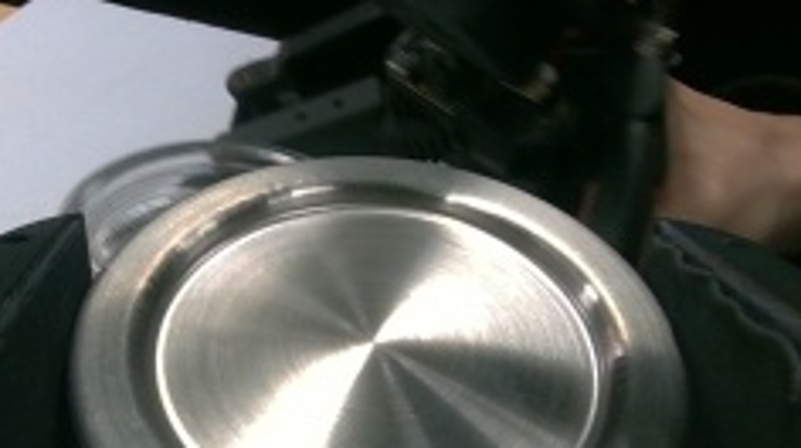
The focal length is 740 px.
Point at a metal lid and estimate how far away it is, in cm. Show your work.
Pixel: (381, 381)
Opposite edges: (83, 431), (677, 431)
Span in pixels = 677 - 83 = 594 px
True span ~ 6.5 cm
Distance from the camera = focal length * true span / span in pixels = 740 * 6.5 / 594 = 8.1 cm
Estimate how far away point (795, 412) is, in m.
0.08
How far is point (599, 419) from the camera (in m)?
0.08
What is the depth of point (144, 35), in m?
0.52
